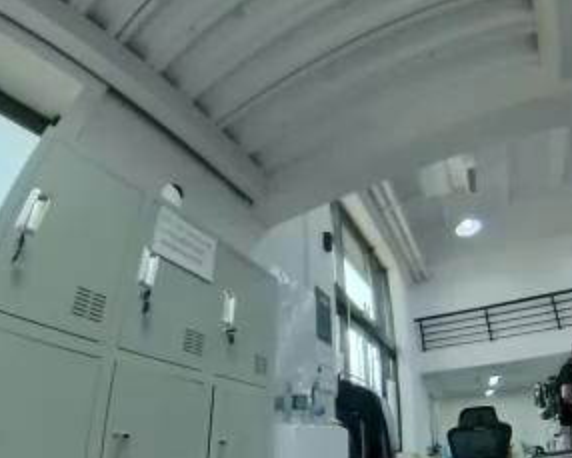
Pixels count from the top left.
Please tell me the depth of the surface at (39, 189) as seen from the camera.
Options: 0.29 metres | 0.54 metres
0.54 metres
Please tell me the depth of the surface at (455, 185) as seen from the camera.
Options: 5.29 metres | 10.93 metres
5.29 metres
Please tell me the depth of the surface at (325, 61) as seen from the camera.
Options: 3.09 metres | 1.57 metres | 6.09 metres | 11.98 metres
1.57 metres
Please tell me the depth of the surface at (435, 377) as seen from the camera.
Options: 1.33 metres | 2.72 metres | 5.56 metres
5.56 metres
